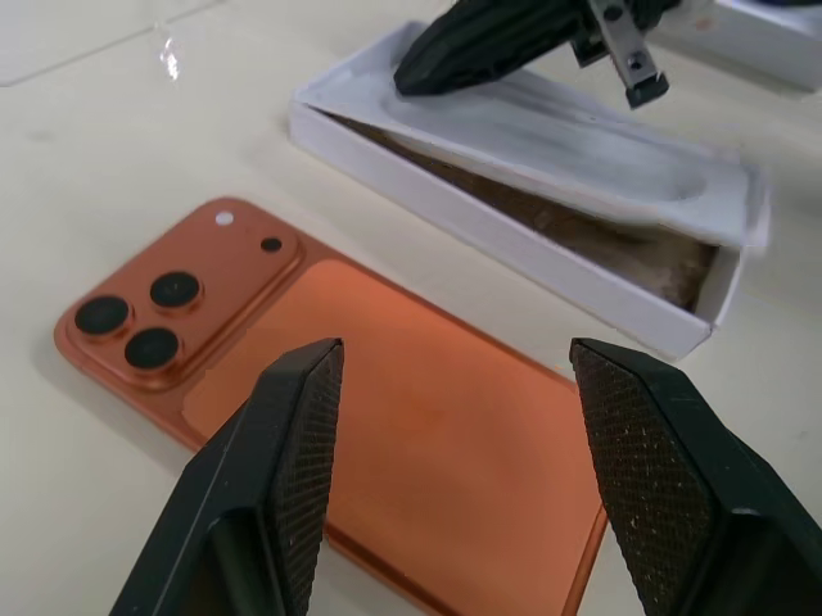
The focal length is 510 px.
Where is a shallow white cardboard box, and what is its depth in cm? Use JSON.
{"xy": [513, 236], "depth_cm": 18.7}
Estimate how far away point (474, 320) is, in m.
0.177
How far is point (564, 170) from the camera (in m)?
0.196
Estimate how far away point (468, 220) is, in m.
0.191
